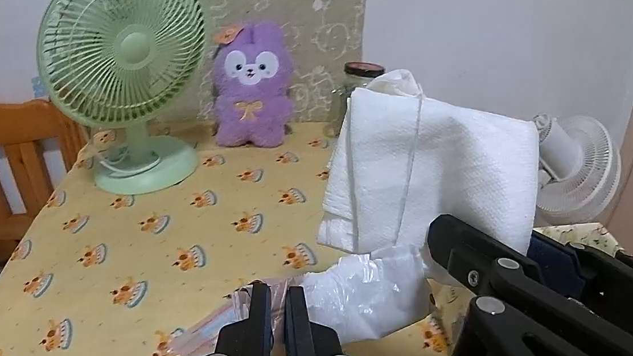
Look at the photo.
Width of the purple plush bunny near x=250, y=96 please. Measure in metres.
0.129 metres

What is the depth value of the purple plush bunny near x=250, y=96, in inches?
21.8 inches

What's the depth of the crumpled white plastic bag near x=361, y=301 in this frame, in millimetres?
129 millimetres

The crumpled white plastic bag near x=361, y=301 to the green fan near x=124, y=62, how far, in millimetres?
342 millimetres

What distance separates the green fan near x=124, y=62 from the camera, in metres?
0.335 metres

